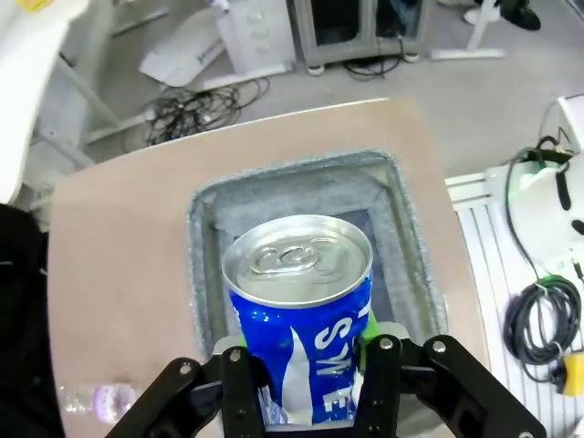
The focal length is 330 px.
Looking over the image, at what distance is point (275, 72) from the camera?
61.21 inches

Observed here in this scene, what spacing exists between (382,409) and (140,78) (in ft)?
6.899

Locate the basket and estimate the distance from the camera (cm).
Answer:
[292,173], 34.7 cm

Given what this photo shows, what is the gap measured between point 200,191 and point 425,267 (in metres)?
0.236

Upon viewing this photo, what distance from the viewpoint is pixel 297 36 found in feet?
4.673

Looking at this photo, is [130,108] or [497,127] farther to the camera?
[130,108]

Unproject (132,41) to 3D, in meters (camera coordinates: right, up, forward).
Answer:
(-1.102, 1.258, 1.851)

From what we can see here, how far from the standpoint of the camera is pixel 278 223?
125 mm

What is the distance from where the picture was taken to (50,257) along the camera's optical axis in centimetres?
42.9

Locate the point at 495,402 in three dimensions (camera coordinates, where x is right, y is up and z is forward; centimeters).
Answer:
(5.6, -4.9, 7.0)

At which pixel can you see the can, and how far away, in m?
(301, 310), 0.098 m

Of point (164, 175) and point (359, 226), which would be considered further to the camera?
point (164, 175)

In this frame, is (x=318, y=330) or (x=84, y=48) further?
(x=84, y=48)

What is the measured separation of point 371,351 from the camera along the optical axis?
10.0 cm

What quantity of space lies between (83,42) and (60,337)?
6.731ft

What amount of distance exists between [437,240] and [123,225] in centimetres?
41.6

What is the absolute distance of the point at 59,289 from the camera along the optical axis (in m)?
0.410

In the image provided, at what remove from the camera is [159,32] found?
1.828 meters

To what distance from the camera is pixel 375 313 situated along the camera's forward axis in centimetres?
34.9
